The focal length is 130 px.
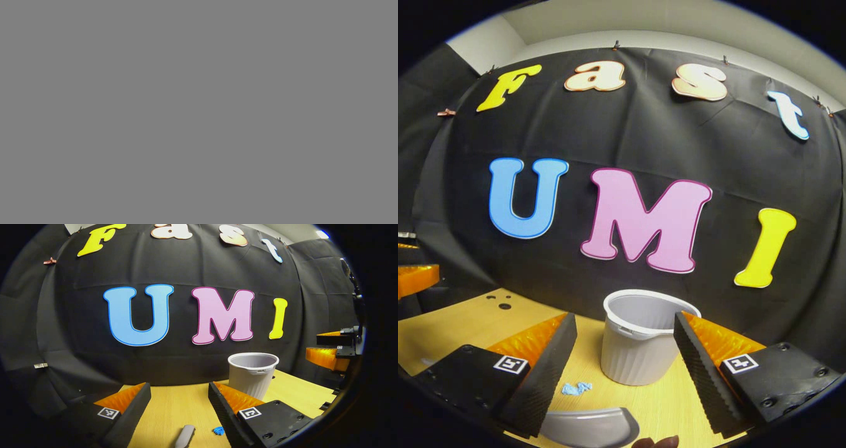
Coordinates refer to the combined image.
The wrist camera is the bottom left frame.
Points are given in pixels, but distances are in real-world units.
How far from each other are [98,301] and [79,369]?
1.370ft

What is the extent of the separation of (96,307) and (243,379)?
691mm

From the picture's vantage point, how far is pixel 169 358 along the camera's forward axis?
551 mm

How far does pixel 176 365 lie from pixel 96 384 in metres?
0.471

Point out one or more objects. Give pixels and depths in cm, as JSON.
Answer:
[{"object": "desktop", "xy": [171, 405], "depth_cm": 46.3}, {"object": "garbage bin", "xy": [252, 372], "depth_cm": 38.8}]

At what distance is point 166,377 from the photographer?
1.898 feet

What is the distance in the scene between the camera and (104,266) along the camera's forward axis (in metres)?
0.355

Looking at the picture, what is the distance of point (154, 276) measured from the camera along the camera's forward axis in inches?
17.35

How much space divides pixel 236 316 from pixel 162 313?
346mm

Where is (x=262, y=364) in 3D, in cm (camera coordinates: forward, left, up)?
(51.5, -30.0, -15.4)

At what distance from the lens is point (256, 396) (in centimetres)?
42.4

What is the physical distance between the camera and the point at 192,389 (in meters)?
0.608

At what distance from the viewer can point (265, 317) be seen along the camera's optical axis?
0.639m

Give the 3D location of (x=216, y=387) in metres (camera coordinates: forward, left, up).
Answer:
(0.136, -0.022, -0.069)

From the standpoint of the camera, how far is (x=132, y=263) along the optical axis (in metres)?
0.393
